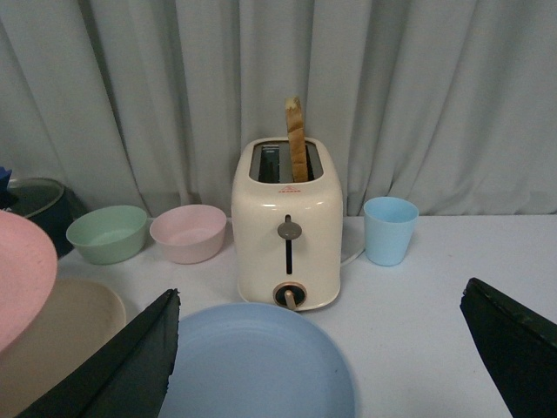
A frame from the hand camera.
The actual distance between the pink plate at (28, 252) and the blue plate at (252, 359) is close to 9.6 inches.
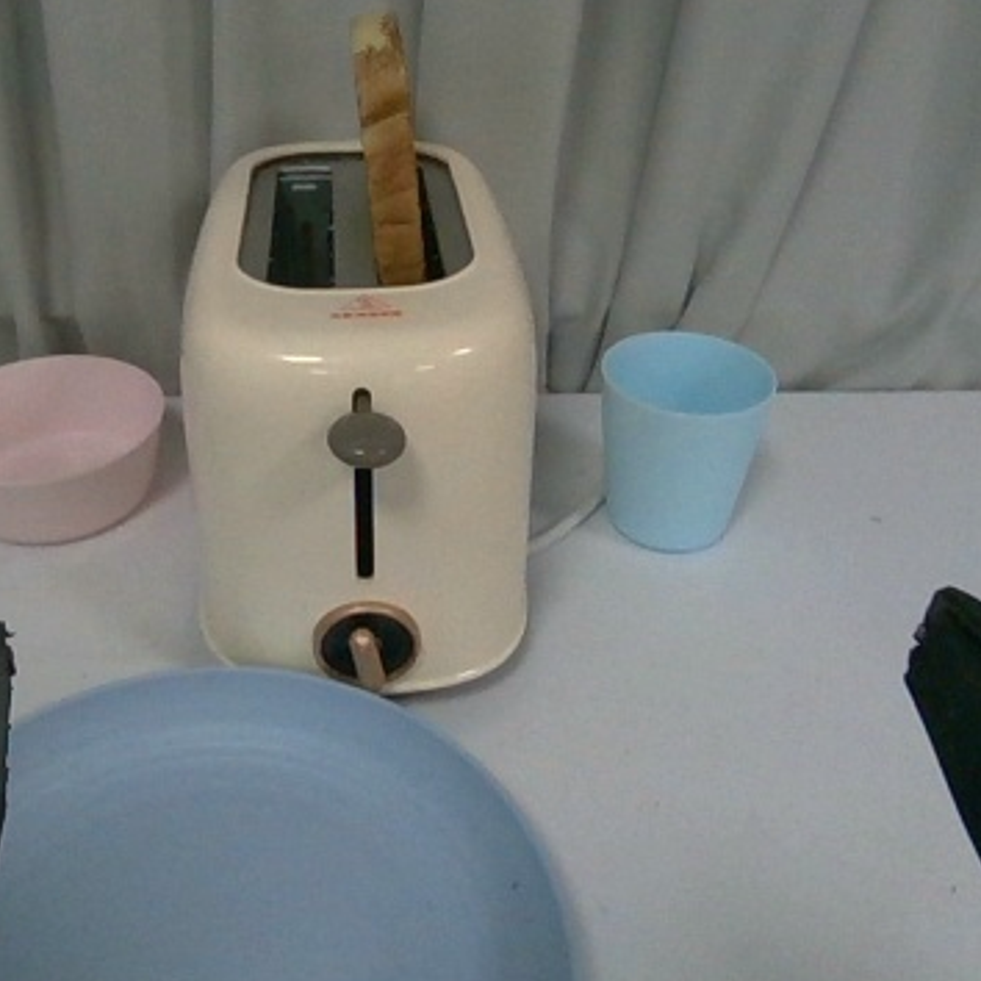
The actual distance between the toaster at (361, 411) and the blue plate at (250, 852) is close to 6.0 inches.
